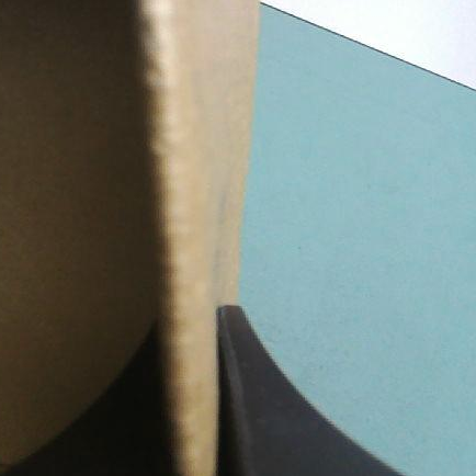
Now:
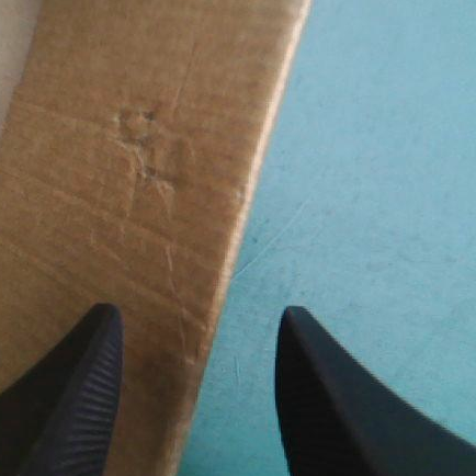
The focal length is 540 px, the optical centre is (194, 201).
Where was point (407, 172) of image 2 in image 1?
[285, 293]
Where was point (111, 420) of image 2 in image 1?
on the gripper
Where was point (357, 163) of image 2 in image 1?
[256, 289]
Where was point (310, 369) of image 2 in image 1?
on the gripper
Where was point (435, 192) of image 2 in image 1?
[302, 303]
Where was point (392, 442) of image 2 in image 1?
on the gripper
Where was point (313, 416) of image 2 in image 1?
on the gripper
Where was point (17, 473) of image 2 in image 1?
on the gripper
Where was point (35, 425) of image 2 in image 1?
on the gripper
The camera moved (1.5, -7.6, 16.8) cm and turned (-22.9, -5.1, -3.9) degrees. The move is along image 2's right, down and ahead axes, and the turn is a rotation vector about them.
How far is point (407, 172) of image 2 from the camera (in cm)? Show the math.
Same point in image 1: (285, 293)
Lens distortion: small
Corrected for the turn = (285, 293) rotated by (22.9, 5.1, 3.9) degrees = (338, 82)
Disparity in y = 82 - 172 = -90 px
Pixels from centre = 82 - 201 = -119 px
Depth = (focal length * move down - pixels from centre * move ahead) / disparity = (540 * (-7.6) - (-119) * 16.8) / (-90) = (-4104 - (-1999.2)) / (-90) = -2104.8 / (-90) = 23.4 cm
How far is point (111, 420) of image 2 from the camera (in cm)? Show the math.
Same point in image 1: it moves with the camera, so can't triangulate
Estimated depth ~ 10.9 cm
